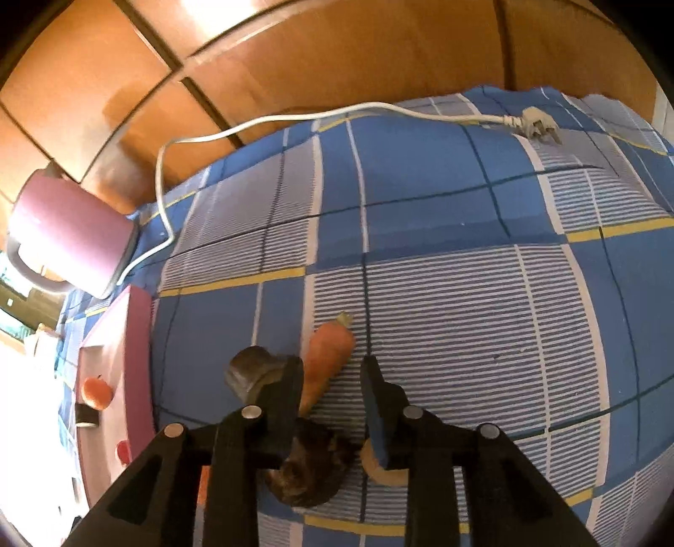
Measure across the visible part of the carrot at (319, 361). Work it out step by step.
True size ≈ 1.9 cm
Opposite edges: (306, 352), (337, 374)
Size in pixels = √((337 - 306)² + (374 - 352)²) = 38 px
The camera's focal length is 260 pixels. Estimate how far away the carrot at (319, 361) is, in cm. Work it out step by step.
Distance = focal length · true size / size in pixels = 260 · 1.9 / 38 = 13.0 cm
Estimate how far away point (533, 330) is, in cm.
10.2
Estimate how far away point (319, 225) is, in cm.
18.0
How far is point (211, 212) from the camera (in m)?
0.249
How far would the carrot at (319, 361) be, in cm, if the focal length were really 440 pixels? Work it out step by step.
Distance = focal length · true size / size in pixels = 440 · 1.9 / 38 = 22.0 cm
